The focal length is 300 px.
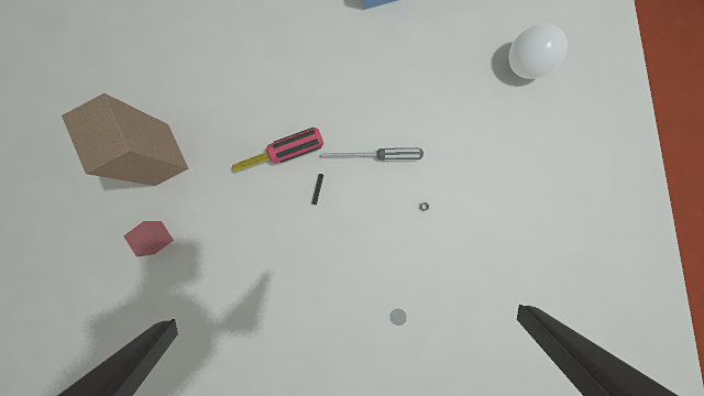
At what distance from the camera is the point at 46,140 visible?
403 millimetres

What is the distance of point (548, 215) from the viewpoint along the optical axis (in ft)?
1.169

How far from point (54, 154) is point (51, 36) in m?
0.166

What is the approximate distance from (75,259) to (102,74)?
24.6cm

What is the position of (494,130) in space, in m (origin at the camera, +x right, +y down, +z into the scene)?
(0.174, -0.083, 0.369)

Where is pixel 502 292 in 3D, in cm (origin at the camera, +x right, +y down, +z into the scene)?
(17.5, 11.0, 35.2)

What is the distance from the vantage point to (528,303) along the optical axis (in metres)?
0.349

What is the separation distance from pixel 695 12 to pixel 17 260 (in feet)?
7.195

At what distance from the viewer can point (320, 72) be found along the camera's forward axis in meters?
0.388

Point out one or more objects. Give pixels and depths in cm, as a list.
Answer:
- screwdriver [386,154]: 35.9 cm
- block [147,238]: 35.2 cm
- ball [538,51]: 32.2 cm
- coin [398,317]: 35.5 cm
- box [123,142]: 29.2 cm

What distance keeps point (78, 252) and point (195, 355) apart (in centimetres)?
20.2

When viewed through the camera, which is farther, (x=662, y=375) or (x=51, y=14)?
(x=51, y=14)

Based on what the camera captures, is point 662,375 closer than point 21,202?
Yes

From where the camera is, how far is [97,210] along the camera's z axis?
0.390 metres

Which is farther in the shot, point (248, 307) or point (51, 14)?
point (51, 14)

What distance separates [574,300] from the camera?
34.7cm

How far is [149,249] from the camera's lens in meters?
0.354

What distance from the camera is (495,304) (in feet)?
1.153
